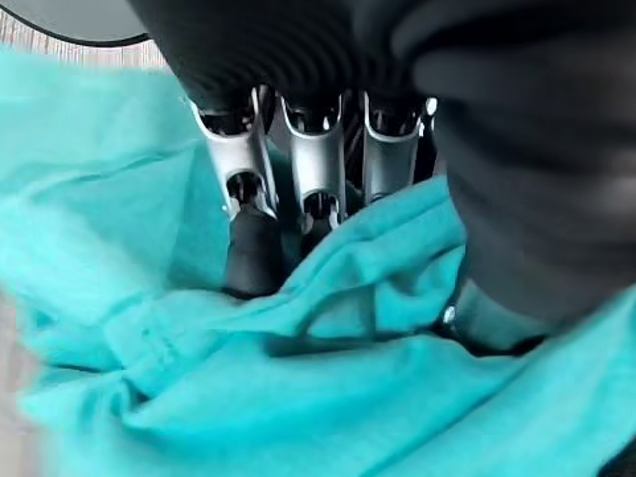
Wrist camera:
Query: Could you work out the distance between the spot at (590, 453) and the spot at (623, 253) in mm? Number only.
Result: 47
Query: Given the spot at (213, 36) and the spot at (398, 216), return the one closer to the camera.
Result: spot at (213, 36)
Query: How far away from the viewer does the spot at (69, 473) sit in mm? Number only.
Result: 97
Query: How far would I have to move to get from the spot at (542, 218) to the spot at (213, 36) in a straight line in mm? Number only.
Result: 62
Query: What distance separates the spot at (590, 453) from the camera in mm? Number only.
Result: 82
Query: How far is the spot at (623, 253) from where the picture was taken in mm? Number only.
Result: 68
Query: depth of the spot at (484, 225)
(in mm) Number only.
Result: 74
